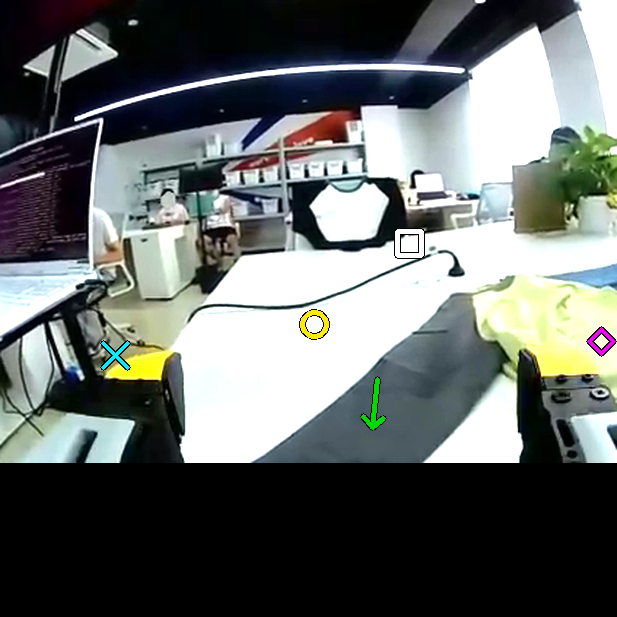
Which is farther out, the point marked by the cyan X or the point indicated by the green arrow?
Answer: The point marked by the cyan X.
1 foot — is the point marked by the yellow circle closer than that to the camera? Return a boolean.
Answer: False
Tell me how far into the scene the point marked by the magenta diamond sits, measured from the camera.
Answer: 0.7 feet.
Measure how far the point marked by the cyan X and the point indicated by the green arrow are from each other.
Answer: 7.6 feet.
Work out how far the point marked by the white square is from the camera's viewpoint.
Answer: 3.4 feet.
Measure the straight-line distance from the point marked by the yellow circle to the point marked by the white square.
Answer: 2.2 feet.
